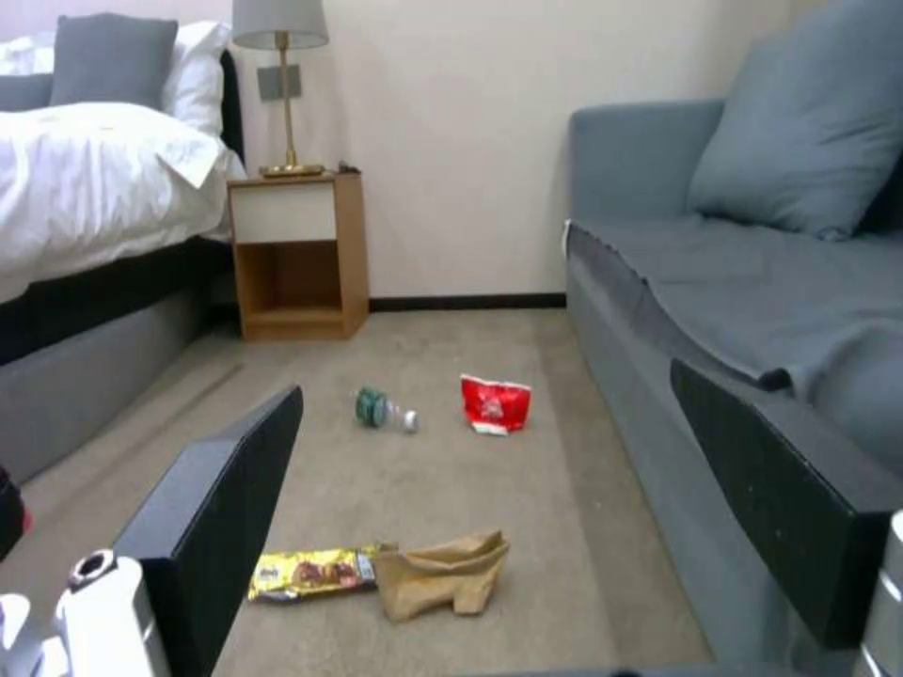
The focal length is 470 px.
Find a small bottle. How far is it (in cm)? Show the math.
Pixel: (385, 412)
Edges: (355, 400), (416, 431)
Size in pixels = √((416 − 355)² + (431 − 400)²) = 68 px
Actual size ≈ 15.1 cm
Depth = focal length × actual size ÷ size in pixels = 470 × 15.1 ÷ 68 = 104.4 cm
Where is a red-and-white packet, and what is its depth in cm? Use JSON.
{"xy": [496, 403], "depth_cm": 105.2}
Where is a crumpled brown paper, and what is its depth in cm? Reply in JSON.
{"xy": [441, 578], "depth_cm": 63.2}
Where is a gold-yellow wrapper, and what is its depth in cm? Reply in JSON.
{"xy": [309, 573], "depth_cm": 67.6}
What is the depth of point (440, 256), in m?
1.91
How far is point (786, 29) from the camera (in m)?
1.26
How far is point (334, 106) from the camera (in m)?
1.83
